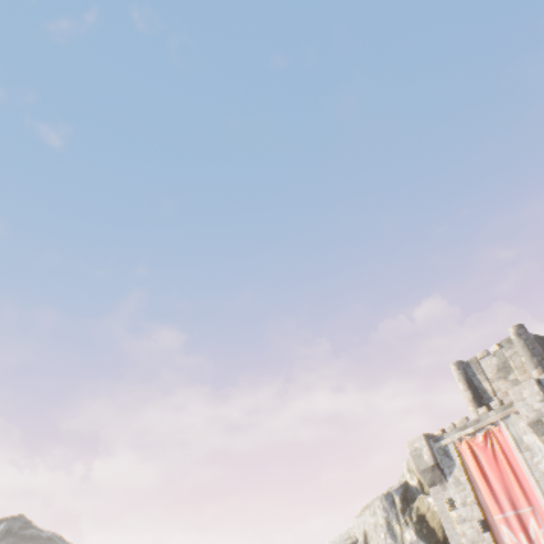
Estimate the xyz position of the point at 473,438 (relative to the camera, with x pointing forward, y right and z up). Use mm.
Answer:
(28606, 11087, -9688)

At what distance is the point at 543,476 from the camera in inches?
1008

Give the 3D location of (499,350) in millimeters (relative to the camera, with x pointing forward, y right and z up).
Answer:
(34536, 14735, -5575)

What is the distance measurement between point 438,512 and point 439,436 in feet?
14.6

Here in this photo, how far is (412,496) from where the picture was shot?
34625 mm

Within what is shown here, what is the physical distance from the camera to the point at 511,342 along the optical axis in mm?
34000

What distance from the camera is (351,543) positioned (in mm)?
39030

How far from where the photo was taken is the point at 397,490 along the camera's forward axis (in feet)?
116

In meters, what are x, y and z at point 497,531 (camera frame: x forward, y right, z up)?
(26.52, 11.71, -13.99)

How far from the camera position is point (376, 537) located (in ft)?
112

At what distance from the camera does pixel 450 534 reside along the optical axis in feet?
93.6

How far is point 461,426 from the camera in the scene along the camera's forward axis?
2960 cm

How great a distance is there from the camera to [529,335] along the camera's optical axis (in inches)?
1307

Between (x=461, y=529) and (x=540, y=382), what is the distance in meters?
9.56
